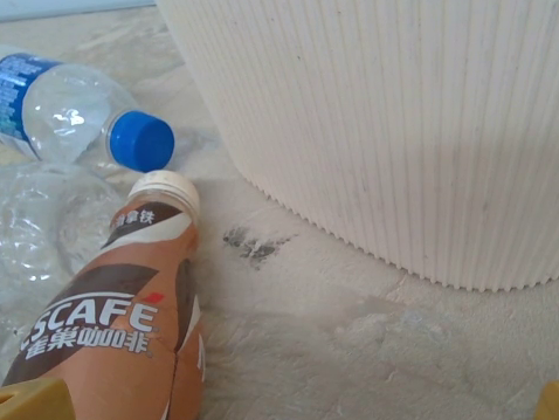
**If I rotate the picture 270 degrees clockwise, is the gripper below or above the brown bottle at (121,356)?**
above

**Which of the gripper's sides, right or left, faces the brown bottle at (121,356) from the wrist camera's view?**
left

